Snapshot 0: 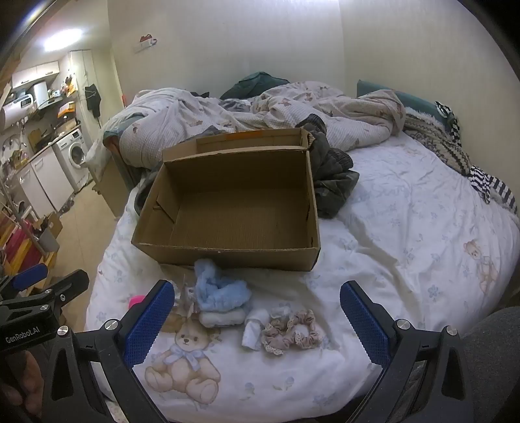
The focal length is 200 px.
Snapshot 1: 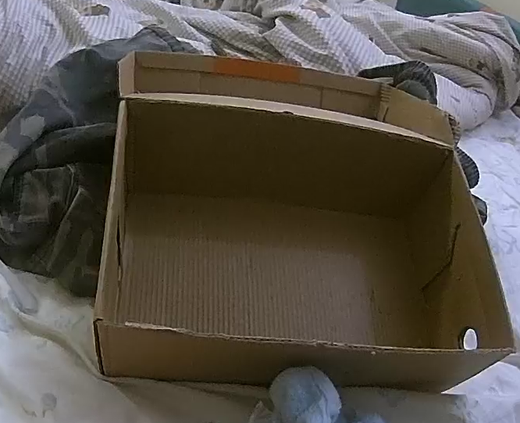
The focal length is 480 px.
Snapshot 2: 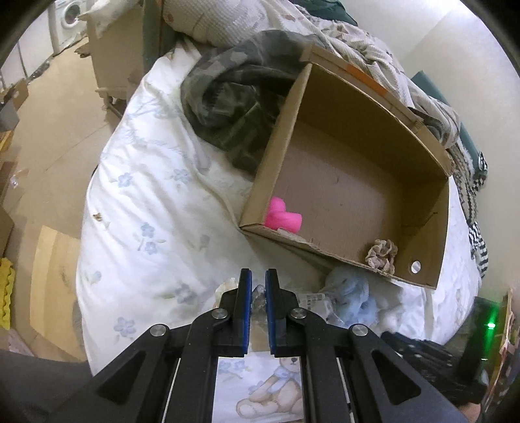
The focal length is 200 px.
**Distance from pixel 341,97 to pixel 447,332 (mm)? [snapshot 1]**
About 295mm

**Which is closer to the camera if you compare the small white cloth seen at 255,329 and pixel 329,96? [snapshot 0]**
The small white cloth seen at 255,329

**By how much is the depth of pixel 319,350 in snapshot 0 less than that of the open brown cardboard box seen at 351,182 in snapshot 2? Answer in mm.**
58mm

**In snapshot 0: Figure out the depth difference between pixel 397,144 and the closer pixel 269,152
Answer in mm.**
About 347mm

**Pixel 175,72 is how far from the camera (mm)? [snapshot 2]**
About 274mm

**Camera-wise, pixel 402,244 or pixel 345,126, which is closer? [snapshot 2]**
Pixel 345,126

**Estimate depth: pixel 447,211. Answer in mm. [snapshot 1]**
About 407mm

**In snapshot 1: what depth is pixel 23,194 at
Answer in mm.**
About 380mm

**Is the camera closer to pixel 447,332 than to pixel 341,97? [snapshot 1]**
Yes

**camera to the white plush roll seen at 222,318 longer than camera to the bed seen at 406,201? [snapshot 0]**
No

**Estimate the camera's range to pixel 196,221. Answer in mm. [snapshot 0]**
About 403mm

